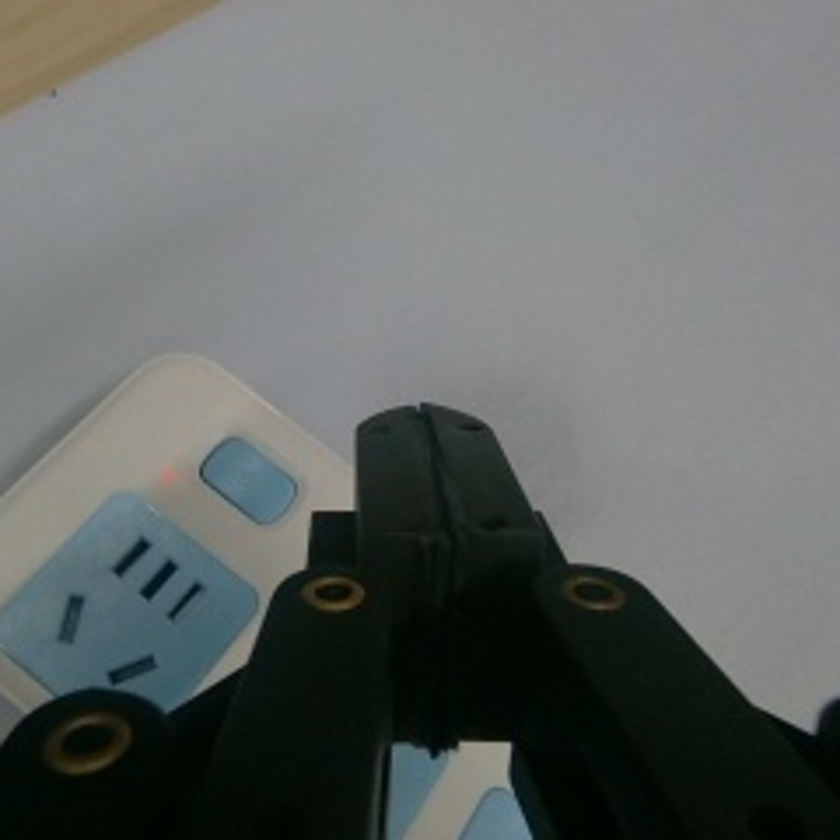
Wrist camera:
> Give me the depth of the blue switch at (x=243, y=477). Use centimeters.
It's roughly 14.7 centimeters from the lens.
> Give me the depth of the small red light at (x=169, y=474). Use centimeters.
It's roughly 14.5 centimeters from the lens.
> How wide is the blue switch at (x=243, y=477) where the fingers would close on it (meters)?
About 0.012 meters.
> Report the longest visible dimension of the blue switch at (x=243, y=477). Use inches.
Maybe 0.7 inches.
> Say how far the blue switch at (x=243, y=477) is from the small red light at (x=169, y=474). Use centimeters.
The distance is about 1.4 centimeters.
